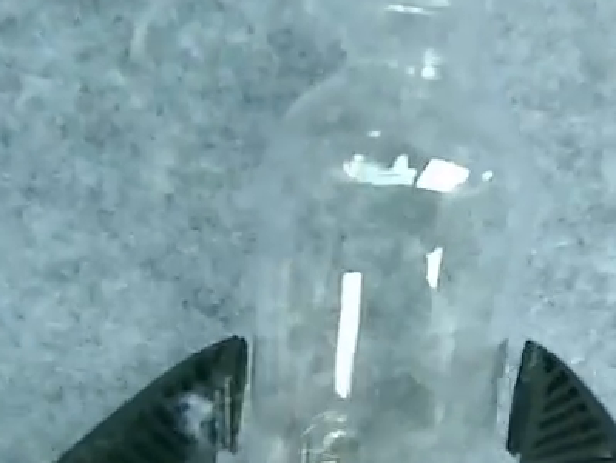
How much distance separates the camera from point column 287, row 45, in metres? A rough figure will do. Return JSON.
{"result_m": 0.12}

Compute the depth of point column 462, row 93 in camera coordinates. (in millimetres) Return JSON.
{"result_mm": 121}

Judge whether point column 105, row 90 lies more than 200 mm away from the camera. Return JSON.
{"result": false}

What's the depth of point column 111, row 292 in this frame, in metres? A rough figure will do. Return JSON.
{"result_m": 0.14}

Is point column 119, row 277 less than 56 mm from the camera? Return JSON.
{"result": false}

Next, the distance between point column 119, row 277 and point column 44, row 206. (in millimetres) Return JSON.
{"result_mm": 19}

